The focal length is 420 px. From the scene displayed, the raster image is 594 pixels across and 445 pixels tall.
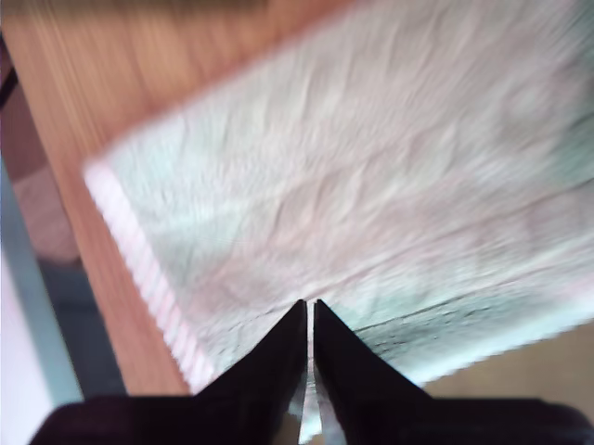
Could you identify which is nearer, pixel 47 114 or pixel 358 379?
pixel 358 379

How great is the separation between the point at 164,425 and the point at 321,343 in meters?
0.054

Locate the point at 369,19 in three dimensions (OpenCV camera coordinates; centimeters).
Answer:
(2.7, -8.3, 17.0)

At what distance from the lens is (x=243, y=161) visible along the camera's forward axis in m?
0.170

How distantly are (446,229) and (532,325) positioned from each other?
47mm

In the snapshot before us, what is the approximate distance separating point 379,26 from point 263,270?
4.26 inches

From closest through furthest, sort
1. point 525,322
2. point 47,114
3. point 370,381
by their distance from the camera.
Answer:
1. point 370,381
2. point 525,322
3. point 47,114

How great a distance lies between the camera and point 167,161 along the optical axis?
0.173m

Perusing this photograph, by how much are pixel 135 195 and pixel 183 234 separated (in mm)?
26

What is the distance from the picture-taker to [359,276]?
0.164 metres

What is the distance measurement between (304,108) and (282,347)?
0.104 metres

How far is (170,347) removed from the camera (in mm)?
167

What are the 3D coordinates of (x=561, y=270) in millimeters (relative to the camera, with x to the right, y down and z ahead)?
(96, 17, 156)

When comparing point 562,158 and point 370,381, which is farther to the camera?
point 562,158

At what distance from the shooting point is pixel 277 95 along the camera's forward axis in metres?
0.173

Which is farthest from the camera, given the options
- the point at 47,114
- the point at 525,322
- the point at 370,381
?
the point at 47,114

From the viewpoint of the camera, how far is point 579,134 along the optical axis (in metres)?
0.163

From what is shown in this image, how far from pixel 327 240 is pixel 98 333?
0.104 m

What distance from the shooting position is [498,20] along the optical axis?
0.172m

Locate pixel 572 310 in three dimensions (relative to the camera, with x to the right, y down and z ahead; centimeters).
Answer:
(9.9, 3.1, 15.5)

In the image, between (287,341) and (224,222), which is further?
(224,222)

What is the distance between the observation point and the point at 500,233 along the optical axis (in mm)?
157

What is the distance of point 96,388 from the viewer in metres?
0.175
